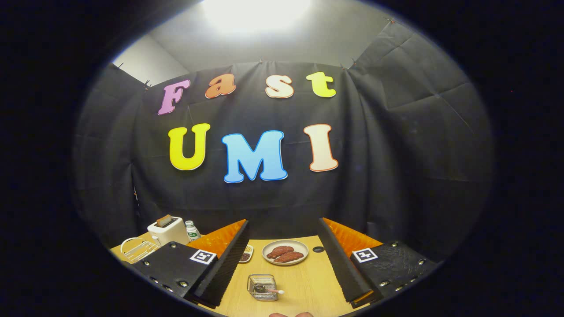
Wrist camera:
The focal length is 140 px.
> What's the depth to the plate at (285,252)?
51.4 centimetres.
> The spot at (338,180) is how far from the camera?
76.4 centimetres.
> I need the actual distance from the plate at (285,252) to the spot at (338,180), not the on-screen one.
50.7 centimetres.
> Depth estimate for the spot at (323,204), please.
76.1 centimetres.
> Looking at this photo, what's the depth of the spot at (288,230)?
74.3 centimetres.
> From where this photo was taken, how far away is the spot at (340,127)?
78.0 centimetres.
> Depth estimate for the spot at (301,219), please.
75.1 centimetres.
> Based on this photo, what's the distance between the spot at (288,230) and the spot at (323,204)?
26.5 centimetres.
